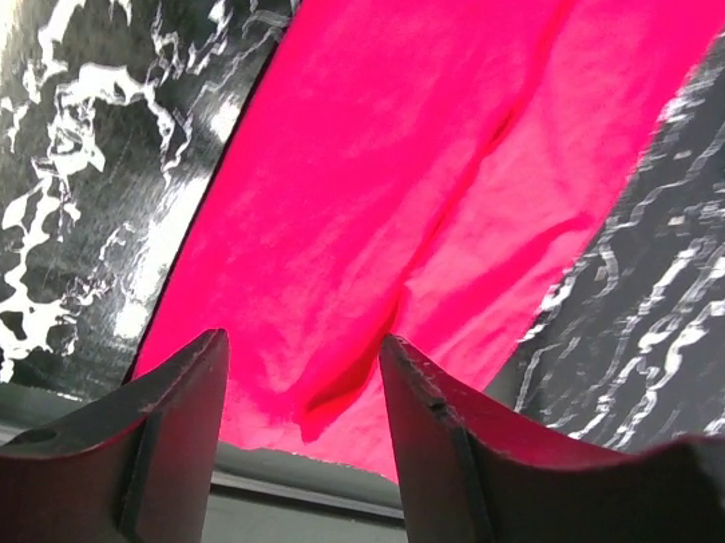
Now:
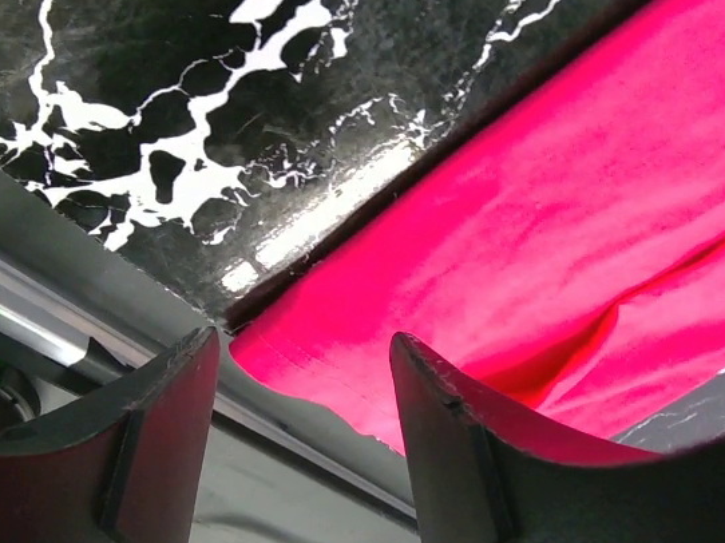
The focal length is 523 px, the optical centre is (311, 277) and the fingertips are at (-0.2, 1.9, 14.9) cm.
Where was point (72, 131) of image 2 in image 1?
out of view
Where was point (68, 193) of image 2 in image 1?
out of view
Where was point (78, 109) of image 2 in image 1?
out of view
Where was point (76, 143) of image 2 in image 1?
out of view
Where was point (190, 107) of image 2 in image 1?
[7, 280]
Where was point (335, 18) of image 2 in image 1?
[61, 201]
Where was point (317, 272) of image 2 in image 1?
[146, 347]
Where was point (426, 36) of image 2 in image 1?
[123, 186]
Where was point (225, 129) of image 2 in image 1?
[35, 283]
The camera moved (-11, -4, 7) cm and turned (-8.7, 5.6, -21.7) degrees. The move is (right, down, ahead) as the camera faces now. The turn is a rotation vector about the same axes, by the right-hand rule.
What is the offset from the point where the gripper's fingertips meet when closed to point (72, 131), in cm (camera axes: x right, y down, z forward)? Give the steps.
In image 1: out of view, so can't triangulate
Depth: about 14.1 cm
Right of the camera = (x - centre x) * depth / focal length = (72 - 311) * 14.1 / 523 = -6.4 cm
Down from the camera = (y - centre y) * depth / focal length = (131 - 277) * 14.1 / 523 = -3.9 cm
Offset = (right, down, depth) - fingertips = (-6.4, -3.9, 14.1) - (-0.2, 1.9, 14.9) = (-6.2, -5.8, -0.8) cm
If I closed now, would that point be between the fingertips? no
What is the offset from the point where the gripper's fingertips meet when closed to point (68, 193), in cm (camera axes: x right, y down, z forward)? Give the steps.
In image 1: out of view, so can't triangulate
Depth: about 15.2 cm
Right of the camera = (x - centre x) * depth / focal length = (68 - 311) * 15.2 / 523 = -7.1 cm
Down from the camera = (y - centre y) * depth / focal length = (193 - 277) * 15.2 / 523 = -2.4 cm
Offset = (right, down, depth) - fingertips = (-7.1, -2.4, 15.2) - (-0.2, 1.9, 14.9) = (-6.9, -4.3, 0.3) cm
If I closed now, would that point be between the fingertips? no
